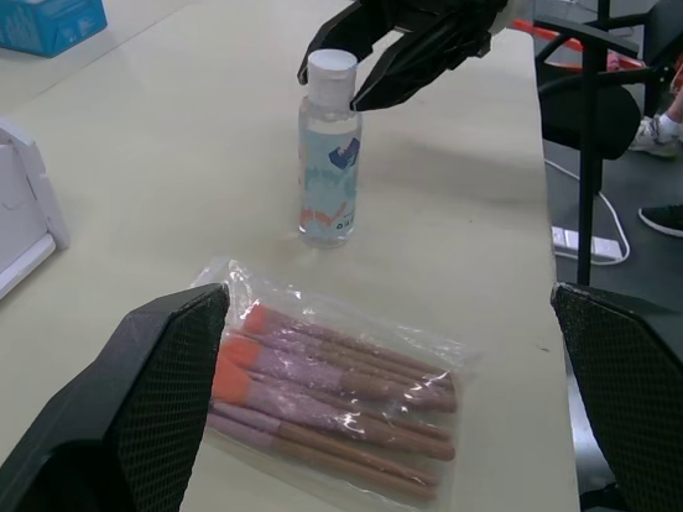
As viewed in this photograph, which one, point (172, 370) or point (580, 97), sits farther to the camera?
point (580, 97)

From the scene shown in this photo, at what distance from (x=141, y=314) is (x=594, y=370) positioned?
7.7cm

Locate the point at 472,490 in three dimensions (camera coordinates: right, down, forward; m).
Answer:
(0.049, 0.088, 0.182)

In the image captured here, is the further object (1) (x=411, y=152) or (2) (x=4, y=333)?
(1) (x=411, y=152)

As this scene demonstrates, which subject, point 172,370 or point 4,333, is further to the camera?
point 4,333

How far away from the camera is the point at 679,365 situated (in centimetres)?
6.5

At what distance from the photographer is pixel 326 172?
9.84 inches

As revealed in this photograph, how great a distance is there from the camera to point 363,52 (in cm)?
27.9

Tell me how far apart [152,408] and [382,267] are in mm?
204

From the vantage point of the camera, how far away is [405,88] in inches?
9.53

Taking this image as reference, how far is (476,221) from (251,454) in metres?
0.189

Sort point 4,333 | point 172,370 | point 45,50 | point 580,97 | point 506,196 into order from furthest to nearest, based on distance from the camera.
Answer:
point 580,97 → point 45,50 → point 506,196 → point 4,333 → point 172,370

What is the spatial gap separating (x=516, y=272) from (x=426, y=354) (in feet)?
0.267

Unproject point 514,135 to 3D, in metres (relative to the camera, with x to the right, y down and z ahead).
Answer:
(0.135, -0.095, 0.379)

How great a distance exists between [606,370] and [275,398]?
0.478 ft

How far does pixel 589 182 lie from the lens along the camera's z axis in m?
0.876

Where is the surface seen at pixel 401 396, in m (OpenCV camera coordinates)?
(0.025, 0.059, 0.206)

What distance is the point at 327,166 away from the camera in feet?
0.812

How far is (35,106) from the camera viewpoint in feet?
1.187

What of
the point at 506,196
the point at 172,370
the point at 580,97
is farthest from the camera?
the point at 580,97

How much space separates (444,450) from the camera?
191 millimetres

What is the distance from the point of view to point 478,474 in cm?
18.7

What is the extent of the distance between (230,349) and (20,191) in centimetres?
12.4
